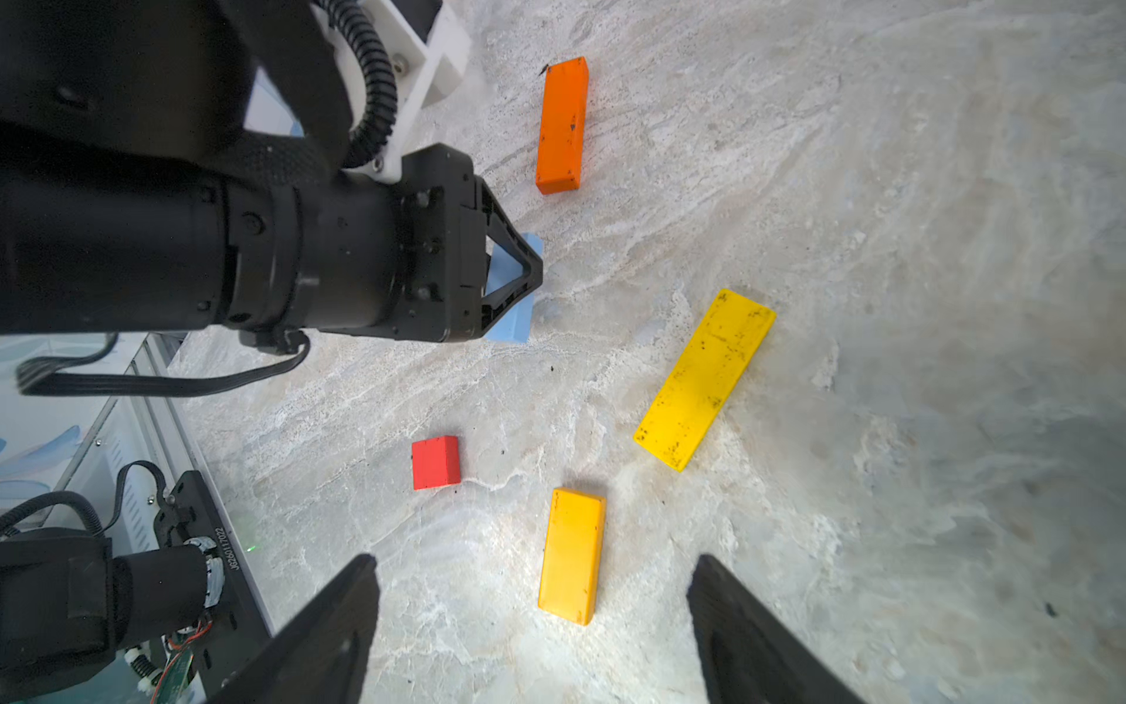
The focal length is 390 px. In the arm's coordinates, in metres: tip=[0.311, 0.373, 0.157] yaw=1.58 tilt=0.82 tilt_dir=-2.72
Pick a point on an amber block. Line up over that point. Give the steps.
Amber block: at (571, 557)
Spot straight below the gripper: (639, 516)
Offset right in the image: about -0.035 m
Offset up in the image: about -0.020 m
Image right, in the arm's axes = (cos(yaw), sin(yaw)) = (cos(1.58), sin(1.58)) = (-0.009, 1.000)
Image up, in the arm's axes = (-sin(yaw), cos(yaw)) = (-1.000, -0.009)
Move = offset right * image right + offset up * image up = -0.035 * (-0.009, 1.000) + (-0.020) * (-1.000, -0.009) = (0.020, -0.035) m
Goal = tip + move = (0.311, 0.373) + (0.020, -0.035) = (0.331, 0.338) m
Distance to move = sqrt(0.020^2 + (-0.035)^2) = 0.040 m
Lined up to begin with (within 0.02 m)? 0.040 >= 0.02, so no
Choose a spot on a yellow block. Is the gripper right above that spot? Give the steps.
Yellow block: at (705, 377)
Spot straight below the gripper: (639, 516)
Offset right in the image: about 0.042 m
Offset up in the image: about 0.067 m
Image right, in the arm's axes = (cos(yaw), sin(yaw)) = (cos(1.58), sin(1.58)) = (-0.009, 1.000)
Image up, in the arm's axes = (-sin(yaw), cos(yaw)) = (-1.000, -0.009)
Move = offset right * image right + offset up * image up = 0.042 * (-0.009, 1.000) + 0.067 * (-1.000, -0.009) = (-0.067, 0.041) m
Goal = tip + move = (0.311, 0.373) + (-0.067, 0.041) = (0.244, 0.414) m
Distance to move = sqrt((-0.067)^2 + 0.041^2) = 0.079 m
Lined up (within 0.02 m)? 0.079 >= 0.02, so no
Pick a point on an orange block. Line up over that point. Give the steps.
Orange block: at (563, 124)
Spot straight below the gripper: (639, 516)
Offset right in the image: about -0.033 m
Offset up in the image: about 0.237 m
Image right, in the arm's axes = (cos(yaw), sin(yaw)) = (cos(1.58), sin(1.58)) = (-0.009, 1.000)
Image up, in the arm's axes = (-sin(yaw), cos(yaw)) = (-1.000, -0.009)
Move = offset right * image right + offset up * image up = -0.033 * (-0.009, 1.000) + 0.237 * (-1.000, -0.009) = (-0.237, -0.035) m
Goal = tip + move = (0.311, 0.373) + (-0.237, -0.035) = (0.074, 0.338) m
Distance to move = sqrt((-0.237)^2 + (-0.035)^2) = 0.240 m
Lined up to begin with (within 0.02 m)? 0.240 >= 0.02, so no
